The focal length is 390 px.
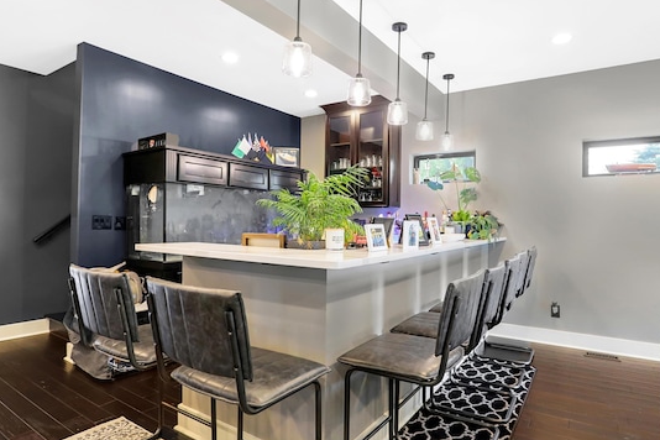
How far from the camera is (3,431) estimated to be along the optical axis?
2227 millimetres

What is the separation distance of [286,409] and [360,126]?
4.00m

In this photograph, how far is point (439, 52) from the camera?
11.8ft

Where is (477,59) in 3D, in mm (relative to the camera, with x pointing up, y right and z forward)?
(1530, 1412, 3758)

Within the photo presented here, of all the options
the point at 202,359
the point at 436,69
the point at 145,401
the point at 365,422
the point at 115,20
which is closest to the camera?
the point at 202,359

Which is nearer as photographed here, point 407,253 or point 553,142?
point 407,253

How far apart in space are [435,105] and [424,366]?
3.54 m

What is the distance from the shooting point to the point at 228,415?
2071 mm

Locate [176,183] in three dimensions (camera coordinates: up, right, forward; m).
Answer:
(0.35, -1.46, 3.73)

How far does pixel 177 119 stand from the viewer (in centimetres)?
441

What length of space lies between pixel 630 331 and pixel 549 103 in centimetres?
240

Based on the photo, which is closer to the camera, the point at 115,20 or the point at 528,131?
the point at 115,20

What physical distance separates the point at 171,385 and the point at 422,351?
6.68 ft

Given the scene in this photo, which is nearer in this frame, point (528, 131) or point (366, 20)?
point (366, 20)

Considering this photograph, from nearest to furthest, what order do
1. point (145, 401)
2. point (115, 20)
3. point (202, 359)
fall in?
1. point (202, 359)
2. point (145, 401)
3. point (115, 20)

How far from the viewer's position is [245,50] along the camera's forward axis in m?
3.65

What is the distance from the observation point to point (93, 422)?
7.74ft

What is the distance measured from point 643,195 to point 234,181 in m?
4.09

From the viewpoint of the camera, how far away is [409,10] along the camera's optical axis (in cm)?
287

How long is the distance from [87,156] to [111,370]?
6.27ft

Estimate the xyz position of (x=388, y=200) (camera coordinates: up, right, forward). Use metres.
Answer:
(0.24, 0.74, 4.93)

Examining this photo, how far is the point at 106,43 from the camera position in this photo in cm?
357

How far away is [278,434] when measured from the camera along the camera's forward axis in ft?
6.21
